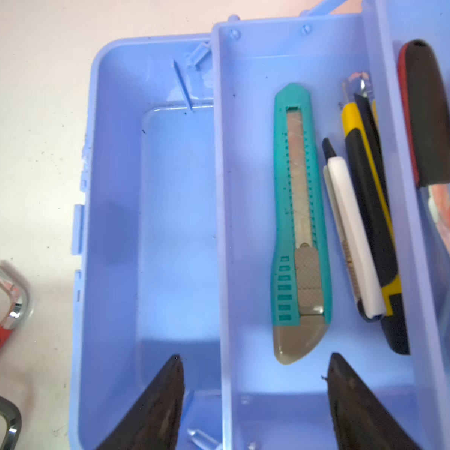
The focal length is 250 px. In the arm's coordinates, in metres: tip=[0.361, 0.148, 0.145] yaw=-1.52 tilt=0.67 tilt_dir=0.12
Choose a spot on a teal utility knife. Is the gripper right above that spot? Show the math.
Teal utility knife: at (301, 300)
Spot straight below the gripper: (253, 336)
Gap right in the image ≈ 0.027 m
Gap up in the image ≈ 0.020 m
Image right, in the arm's axes = (cos(yaw), sin(yaw)) = (cos(-1.52), sin(-1.52)) = (0.051, -0.999)
Image up, in the arm's axes = (-sin(yaw), cos(yaw)) = (0.999, 0.051)
Move = gap right · image right + gap up · image up = 0.027 · (0.051, -0.999) + 0.020 · (0.999, 0.051) = (0.021, -0.026) m
Goal = tip + move = (0.361, 0.148) + (0.021, -0.026) = (0.382, 0.122) m
Distance to move = √(0.021² + (-0.026)²) = 0.033 m
Lined up (within 0.02 m)? 0.033 ≥ 0.02, so no
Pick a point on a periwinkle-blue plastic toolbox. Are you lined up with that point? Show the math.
Periwinkle-blue plastic toolbox: at (174, 235)
Spot straight below the gripper: (253, 336)
Gap right in the image ≈ -0.076 m
Gap up in the image ≈ 0.068 m
Image right, in the arm's axes = (cos(yaw), sin(yaw)) = (cos(-1.52), sin(-1.52)) = (0.051, -0.999)
Image up, in the arm's axes = (-sin(yaw), cos(yaw)) = (0.999, 0.051)
Move = gap right · image right + gap up · image up = -0.076 · (0.051, -0.999) + 0.068 · (0.999, 0.051) = (0.064, 0.079) m
Goal = tip + move = (0.361, 0.148) + (0.064, 0.079) = (0.425, 0.227) m
Distance to move = √(0.064² + 0.079²) = 0.102 m
Lined up (within 0.02 m)? 0.102 ≥ 0.02, so no
